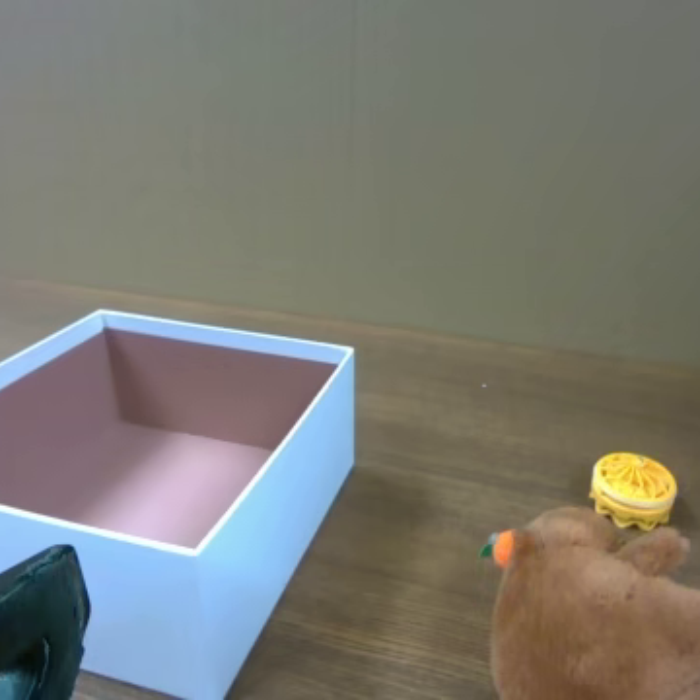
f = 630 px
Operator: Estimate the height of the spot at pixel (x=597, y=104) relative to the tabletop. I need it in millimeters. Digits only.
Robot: 228
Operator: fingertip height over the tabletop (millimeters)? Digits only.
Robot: 193
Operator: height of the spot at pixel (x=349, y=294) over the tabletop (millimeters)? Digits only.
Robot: 29
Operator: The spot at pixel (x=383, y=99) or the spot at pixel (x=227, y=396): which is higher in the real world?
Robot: spot at pixel (x=383, y=99)
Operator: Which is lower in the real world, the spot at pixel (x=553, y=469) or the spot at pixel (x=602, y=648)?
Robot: spot at pixel (x=553, y=469)
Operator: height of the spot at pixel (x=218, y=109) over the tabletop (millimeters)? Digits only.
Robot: 205
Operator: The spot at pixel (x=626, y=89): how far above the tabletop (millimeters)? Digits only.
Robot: 240
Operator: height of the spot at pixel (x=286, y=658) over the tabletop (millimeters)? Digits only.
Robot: 0
